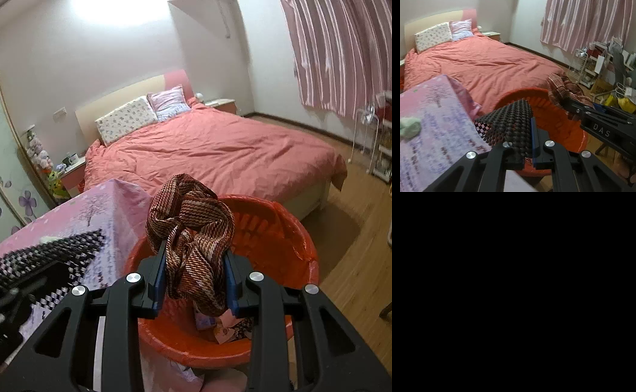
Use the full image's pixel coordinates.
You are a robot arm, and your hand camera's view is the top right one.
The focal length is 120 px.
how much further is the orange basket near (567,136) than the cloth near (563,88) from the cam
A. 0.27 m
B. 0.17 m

B

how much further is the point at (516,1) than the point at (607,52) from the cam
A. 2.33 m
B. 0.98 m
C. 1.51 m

B

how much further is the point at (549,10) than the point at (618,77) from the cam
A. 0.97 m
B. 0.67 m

A

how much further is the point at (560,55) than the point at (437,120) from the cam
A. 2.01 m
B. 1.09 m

A

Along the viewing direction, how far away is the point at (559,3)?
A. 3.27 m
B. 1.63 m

B

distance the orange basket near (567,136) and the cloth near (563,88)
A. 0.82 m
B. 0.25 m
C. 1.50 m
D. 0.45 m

B

